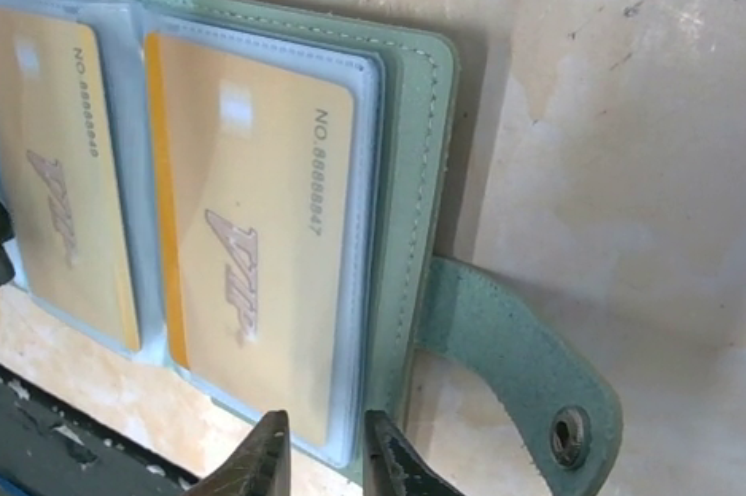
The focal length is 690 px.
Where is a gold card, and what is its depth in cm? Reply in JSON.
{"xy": [38, 61], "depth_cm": 16.1}
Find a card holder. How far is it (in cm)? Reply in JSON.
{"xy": [291, 291], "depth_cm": 14.6}
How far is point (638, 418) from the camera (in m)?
0.128
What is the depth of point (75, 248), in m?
0.186
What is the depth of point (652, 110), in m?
0.105
